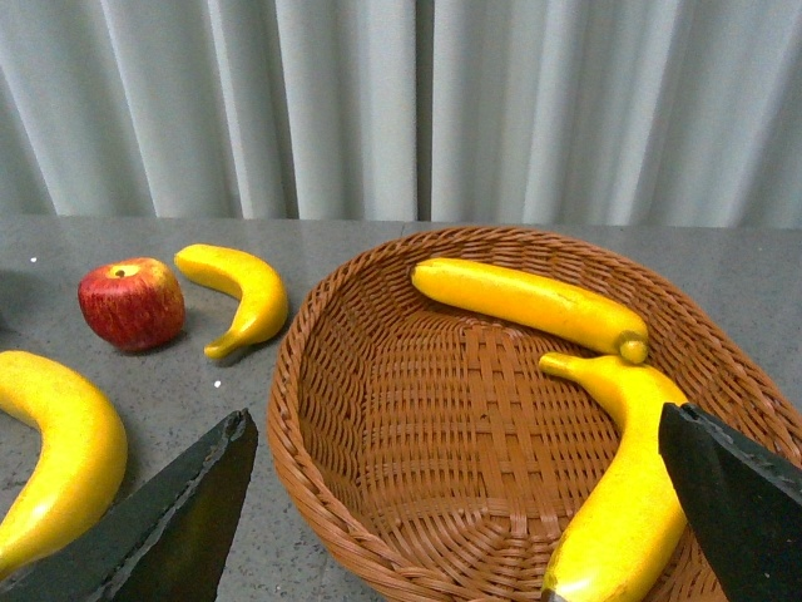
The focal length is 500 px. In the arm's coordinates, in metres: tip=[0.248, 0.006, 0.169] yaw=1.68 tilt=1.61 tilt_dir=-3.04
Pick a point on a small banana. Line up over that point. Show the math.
Small banana: at (70, 488)
Going straight down, the gripper lands: below the image
Gap right in the image: about -0.170 m
Gap up in the image: about 0.091 m
Image right, in the arm's axes = (cos(yaw), sin(yaw)) = (cos(1.68), sin(1.68)) = (-0.109, 0.994)
Image up, in the arm's axes = (-sin(yaw), cos(yaw)) = (-0.994, -0.109)
Move = gap right * image right + gap up * image up = -0.170 * (-0.109, 0.994) + 0.091 * (-0.994, -0.109) = (-0.072, -0.179) m
Goal = tip + move = (0.248, 0.006) + (-0.072, -0.179) = (0.176, -0.173) m
Distance to move = sqrt((-0.072)^2 + (-0.179)^2) = 0.193 m
Already lined up (within 0.02 m)? 0.193 >= 0.02, so no
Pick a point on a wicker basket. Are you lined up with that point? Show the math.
Wicker basket: at (439, 463)
Going straight down, the gripper lands: below the image
Gap right in the image: about 0.009 m
Gap up in the image: about 0.129 m
Image right, in the arm's axes = (cos(yaw), sin(yaw)) = (cos(1.68), sin(1.68)) = (-0.109, 0.994)
Image up, in the arm's axes = (-sin(yaw), cos(yaw)) = (-0.994, -0.109)
Move = gap right * image right + gap up * image up = 0.009 * (-0.109, 0.994) + 0.129 * (-0.994, -0.109) = (-0.129, -0.005) m
Goal = tip + move = (0.248, 0.006) + (-0.129, -0.005) = (0.119, 0.001) m
Distance to move = sqrt((-0.129)^2 + (-0.005)^2) = 0.129 m
Lined up (within 0.02 m)? 0.129 >= 0.02, so no
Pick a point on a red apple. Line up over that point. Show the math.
Red apple: at (129, 300)
Going straight down, the gripper lands: below the image
Gap right in the image: about -0.208 m
Gap up in the image: about 0.242 m
Image right, in the arm's axes = (cos(yaw), sin(yaw)) = (cos(1.68), sin(1.68)) = (-0.109, 0.994)
Image up, in the arm's axes = (-sin(yaw), cos(yaw)) = (-0.994, -0.109)
Move = gap right * image right + gap up * image up = -0.208 * (-0.109, 0.994) + 0.242 * (-0.994, -0.109) = (-0.218, -0.233) m
Goal = tip + move = (0.248, 0.006) + (-0.218, -0.233) = (0.030, -0.227) m
Distance to move = sqrt((-0.218)^2 + (-0.233)^2) = 0.319 m
Already lined up (within 0.02 m)? 0.319 >= 0.02, so no
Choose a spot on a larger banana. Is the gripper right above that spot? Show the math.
Larger banana: at (553, 306)
Going straight down, the gripper lands: below the image
Gap right in the image: about 0.098 m
Gap up in the image: about 0.242 m
Image right, in the arm's axes = (cos(yaw), sin(yaw)) = (cos(1.68), sin(1.68)) = (-0.109, 0.994)
Image up, in the arm's axes = (-sin(yaw), cos(yaw)) = (-0.994, -0.109)
Move = gap right * image right + gap up * image up = 0.098 * (-0.109, 0.994) + 0.242 * (-0.994, -0.109) = (-0.251, 0.071) m
Goal = tip + move = (0.248, 0.006) + (-0.251, 0.071) = (-0.003, 0.077) m
Distance to move = sqrt((-0.251)^2 + 0.071^2) = 0.261 m
Lined up (within 0.02 m)? 0.261 >= 0.02, so no
